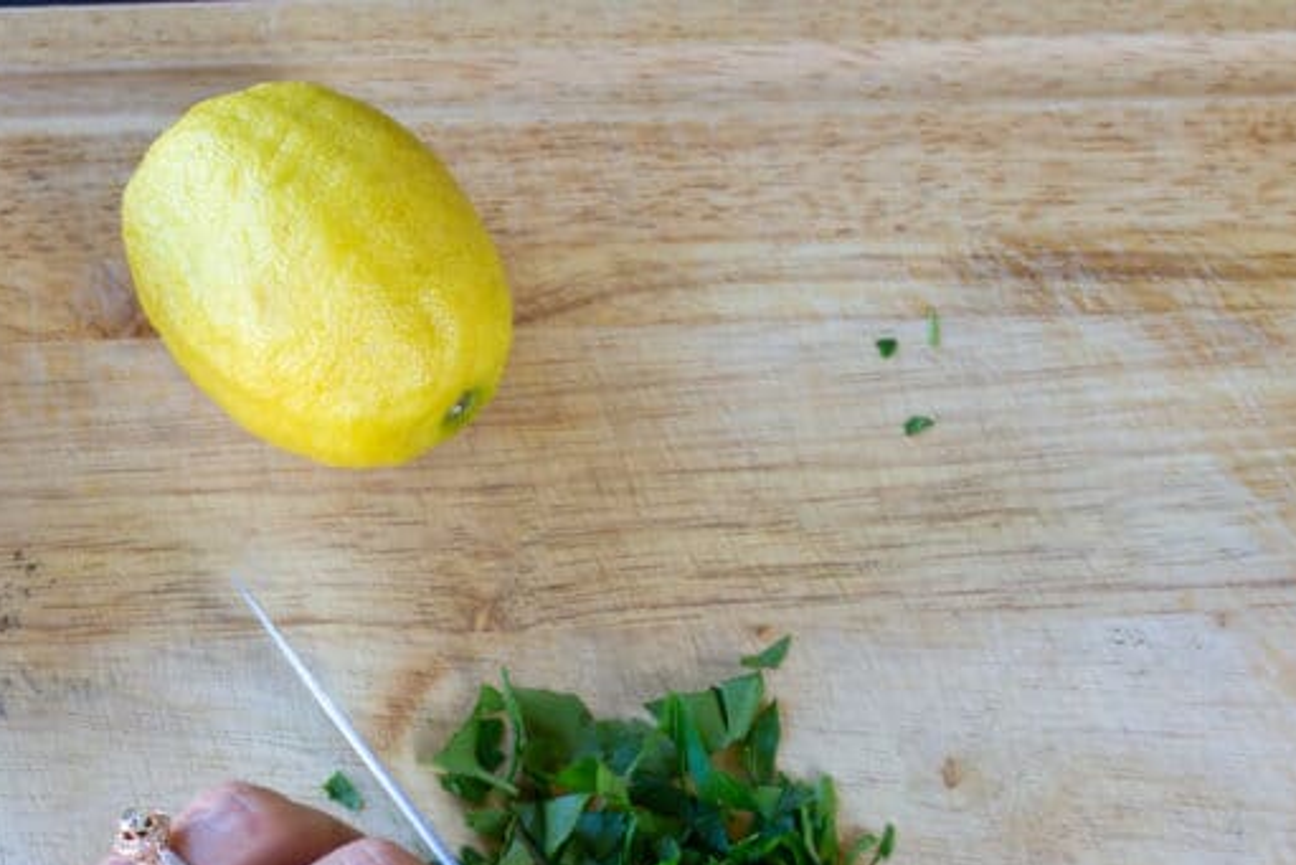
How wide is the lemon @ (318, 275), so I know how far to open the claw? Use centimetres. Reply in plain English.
The span of the lemon @ (318, 275) from edge to edge is 6 centimetres.
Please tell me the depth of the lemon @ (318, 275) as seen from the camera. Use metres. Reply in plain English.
From where the picture was taken, the lemon @ (318, 275) is about 0.57 metres away.
